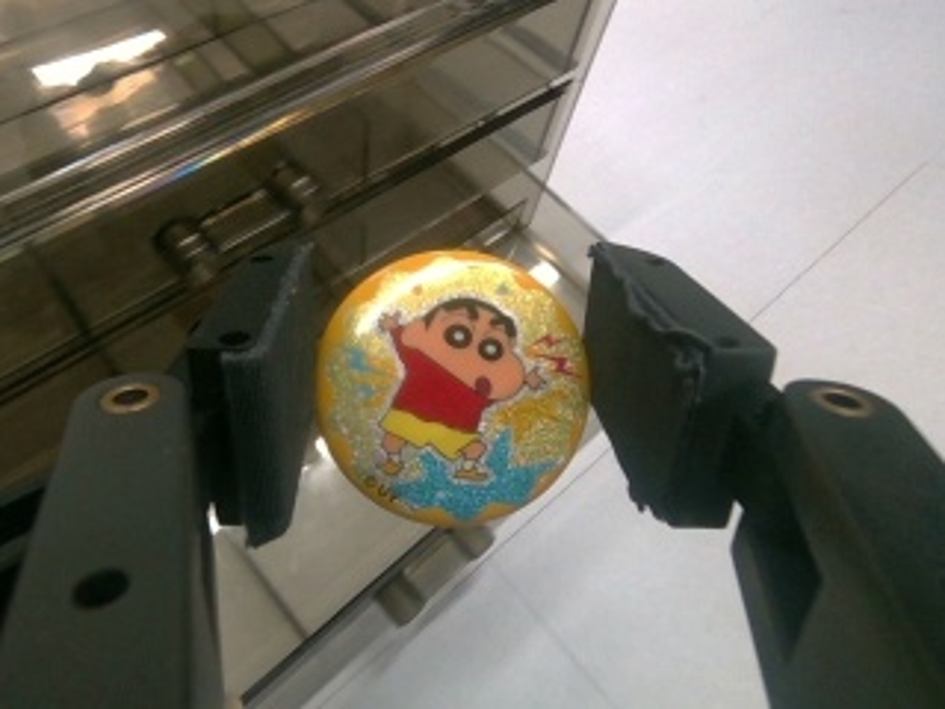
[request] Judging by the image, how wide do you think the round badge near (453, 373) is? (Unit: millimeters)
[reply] 39
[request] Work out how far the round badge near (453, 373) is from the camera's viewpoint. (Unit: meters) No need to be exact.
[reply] 0.09
